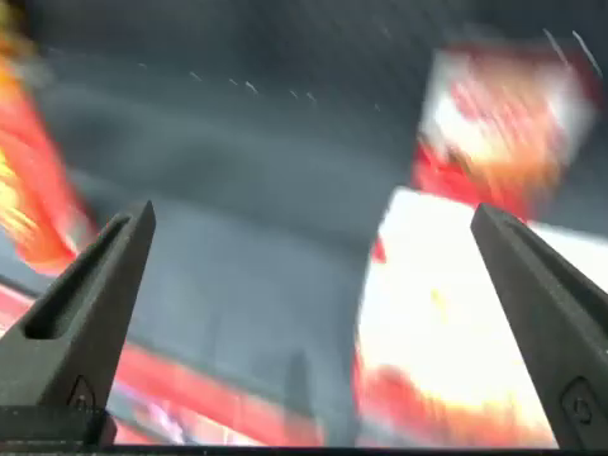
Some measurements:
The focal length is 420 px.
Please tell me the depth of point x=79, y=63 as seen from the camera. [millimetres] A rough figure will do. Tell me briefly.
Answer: Close to 511 millimetres.
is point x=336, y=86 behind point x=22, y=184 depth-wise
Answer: Yep
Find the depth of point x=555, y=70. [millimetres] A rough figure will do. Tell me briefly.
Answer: It's 362 millimetres away.
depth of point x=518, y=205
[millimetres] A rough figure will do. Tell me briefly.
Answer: The camera is 428 millimetres from point x=518, y=205.
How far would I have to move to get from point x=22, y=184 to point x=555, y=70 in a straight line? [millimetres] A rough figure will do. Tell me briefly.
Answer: It comes to 455 millimetres.
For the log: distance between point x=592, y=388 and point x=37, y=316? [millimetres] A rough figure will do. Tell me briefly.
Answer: Somewhere around 105 millimetres.
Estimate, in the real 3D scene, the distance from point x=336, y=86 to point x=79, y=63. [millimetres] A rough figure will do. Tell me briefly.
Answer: Roughly 332 millimetres in a straight line.
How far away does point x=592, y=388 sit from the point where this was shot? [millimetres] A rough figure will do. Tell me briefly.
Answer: It's about 78 millimetres away.
